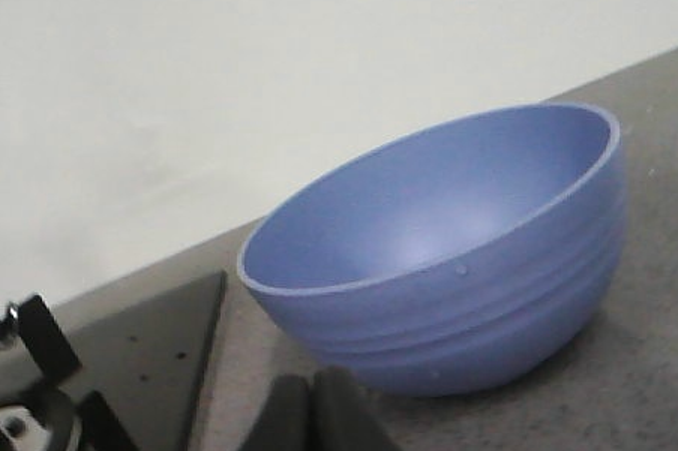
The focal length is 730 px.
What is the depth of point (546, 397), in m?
0.254
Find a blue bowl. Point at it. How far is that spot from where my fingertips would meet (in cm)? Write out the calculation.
Where the fingertips would meet: pixel (320, 424), depth: about 11.7 cm
Blue bowl: pixel (446, 259), depth: about 20.8 cm
Ahead = object depth - fingertip depth = 20.8 - 11.7 = 9.1 cm
Right of the fingertips: about 3.6 cm
Down from the fingertips: about -2.2 cm
Straight-line distance = sqrt(ahead^2 + right^2 + down^2) = sqrt(9.1^2 + 3.6^2 + (-2.2)^2) = 10.0 cm
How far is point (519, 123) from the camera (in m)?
0.312
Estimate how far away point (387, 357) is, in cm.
23.4
